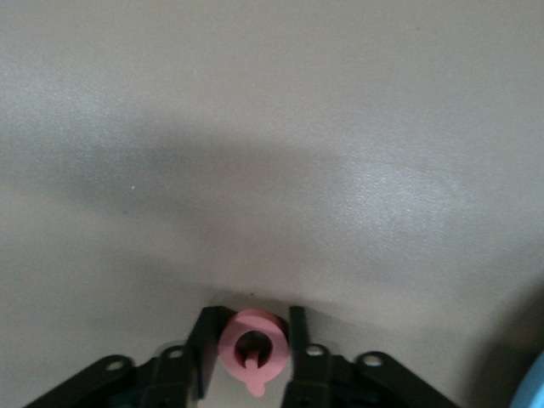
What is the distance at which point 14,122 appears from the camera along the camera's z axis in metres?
0.150

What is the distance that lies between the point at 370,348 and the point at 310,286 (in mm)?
42

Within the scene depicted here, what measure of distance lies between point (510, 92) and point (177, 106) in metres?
0.151

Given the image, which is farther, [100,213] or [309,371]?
[100,213]

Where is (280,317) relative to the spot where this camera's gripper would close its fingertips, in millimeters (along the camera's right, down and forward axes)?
(14, -7, -9)

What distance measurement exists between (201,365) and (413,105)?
0.466 feet

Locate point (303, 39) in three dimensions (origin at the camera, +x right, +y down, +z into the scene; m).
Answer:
(0.013, -0.074, 0.146)

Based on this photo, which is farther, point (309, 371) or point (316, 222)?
point (316, 222)

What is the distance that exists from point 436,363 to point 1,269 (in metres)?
0.211

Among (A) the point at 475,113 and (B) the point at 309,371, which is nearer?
(B) the point at 309,371

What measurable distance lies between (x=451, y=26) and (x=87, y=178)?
17.9cm

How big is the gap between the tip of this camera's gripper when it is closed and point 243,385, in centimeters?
2.8

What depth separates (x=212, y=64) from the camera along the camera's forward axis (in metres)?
0.147

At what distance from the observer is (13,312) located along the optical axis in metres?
0.156

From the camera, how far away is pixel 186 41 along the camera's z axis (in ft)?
0.481

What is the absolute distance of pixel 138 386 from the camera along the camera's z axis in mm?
106

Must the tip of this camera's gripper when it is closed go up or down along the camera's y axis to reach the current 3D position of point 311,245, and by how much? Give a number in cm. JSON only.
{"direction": "up", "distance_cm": 4.1}

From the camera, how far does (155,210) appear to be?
152 mm

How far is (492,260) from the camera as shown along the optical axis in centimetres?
15.2

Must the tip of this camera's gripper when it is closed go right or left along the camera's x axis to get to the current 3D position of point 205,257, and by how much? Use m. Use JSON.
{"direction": "left", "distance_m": 0.021}

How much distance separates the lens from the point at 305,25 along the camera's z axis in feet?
0.479

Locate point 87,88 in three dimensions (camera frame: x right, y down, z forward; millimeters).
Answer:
(-85, -53, 148)

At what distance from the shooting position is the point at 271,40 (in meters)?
0.146

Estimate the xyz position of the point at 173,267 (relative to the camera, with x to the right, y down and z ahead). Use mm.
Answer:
(-47, 29, 154)

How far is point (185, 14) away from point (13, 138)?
0.321 feet
